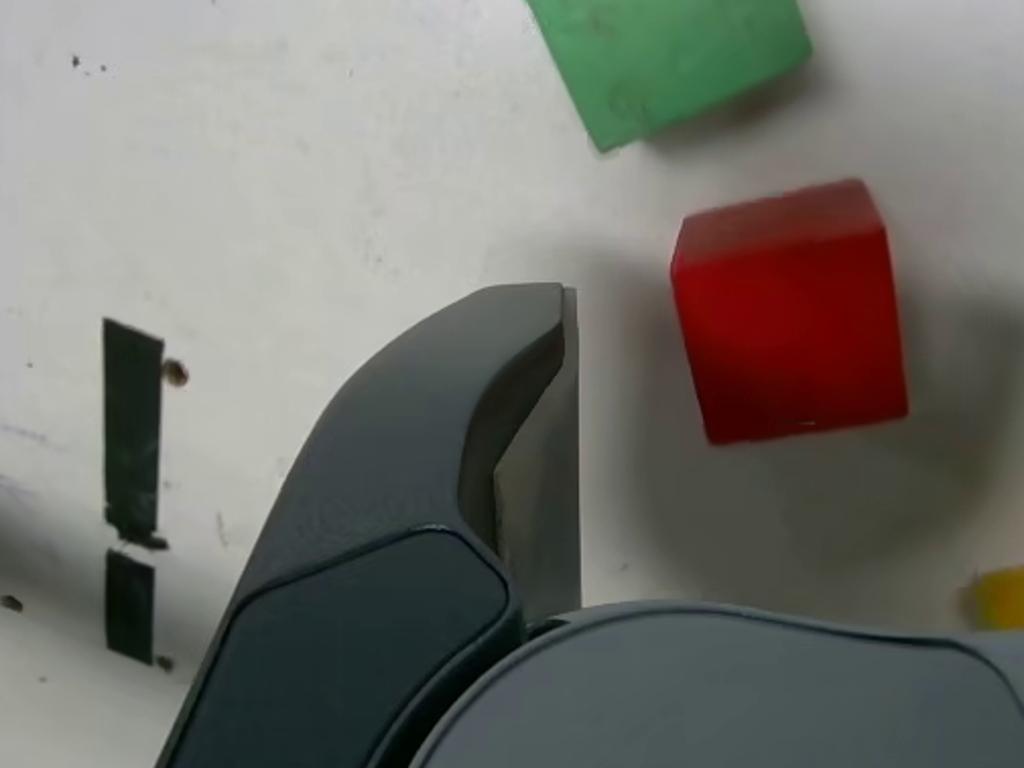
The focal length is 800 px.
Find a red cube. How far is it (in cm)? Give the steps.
Pixel: (793, 322)
Edge pixels: (682, 330), (895, 296)
Apparent span = √((895 − 682)² + (330 − 296)²) = 216 px
Physical span ≈ 3.9 cm
Distance from the camera = focal length × physical span / apparent span = 800 × 3.9 / 216 = 14.4 cm
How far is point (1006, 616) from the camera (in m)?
0.211
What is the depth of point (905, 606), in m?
0.221
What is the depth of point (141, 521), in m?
0.274
